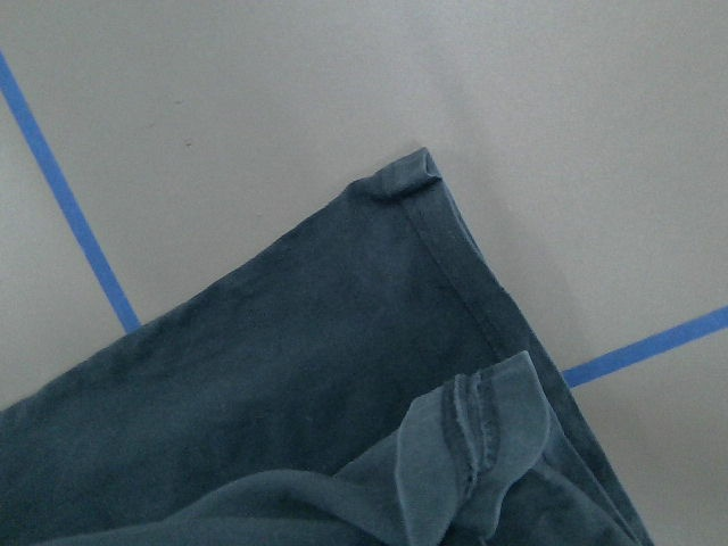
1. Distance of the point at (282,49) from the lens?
Approximately 0.252 metres
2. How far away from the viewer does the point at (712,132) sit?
Approximately 0.239 metres
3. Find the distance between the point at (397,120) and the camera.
Approximately 0.251 metres
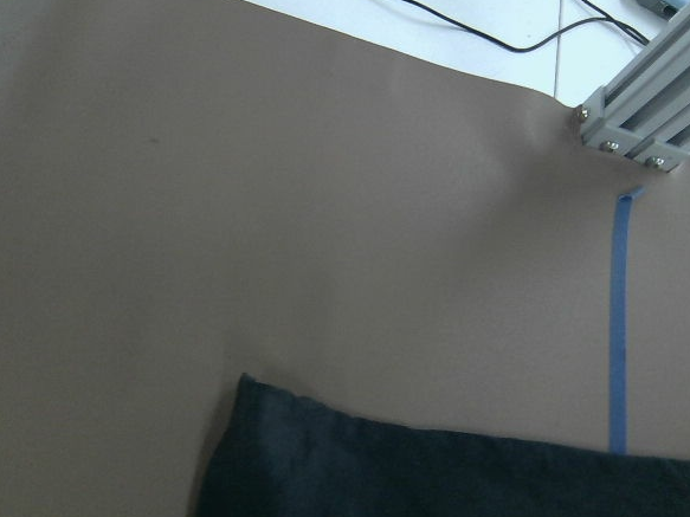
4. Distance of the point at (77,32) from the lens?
Approximately 0.309 metres
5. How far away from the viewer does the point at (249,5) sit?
Approximately 0.344 metres
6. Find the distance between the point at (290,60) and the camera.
Approximately 0.334 metres
